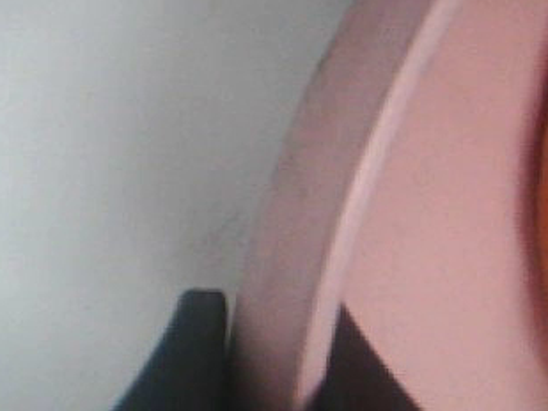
| depth of the pink plate located at 428,245 | 14 centimetres |
| estimated depth of the spot at 6,206 | 21 centimetres |
| the spot at 538,153 depth value | 16 centimetres |
